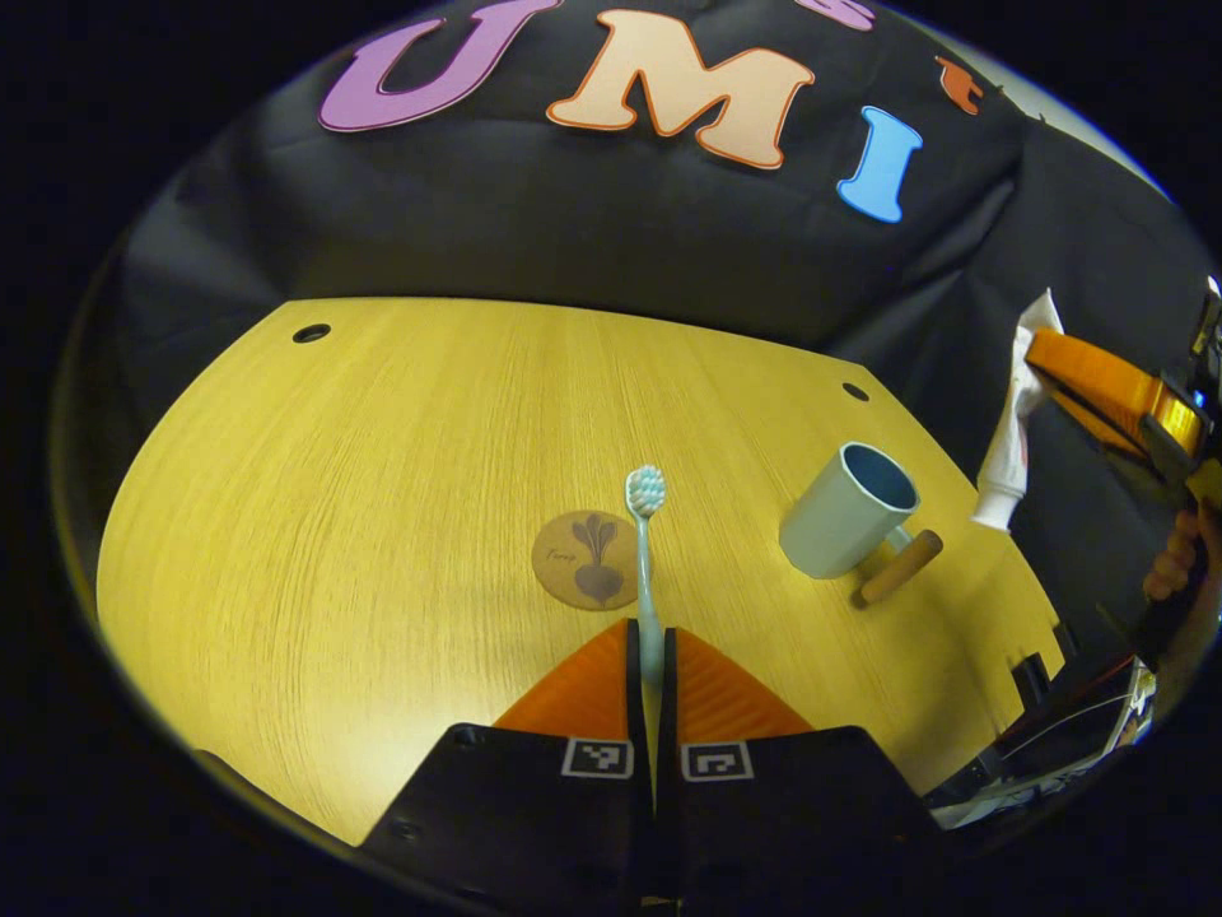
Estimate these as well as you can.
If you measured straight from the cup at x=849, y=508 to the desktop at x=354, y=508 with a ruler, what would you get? ~34 centimetres.
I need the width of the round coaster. ~7 centimetres.
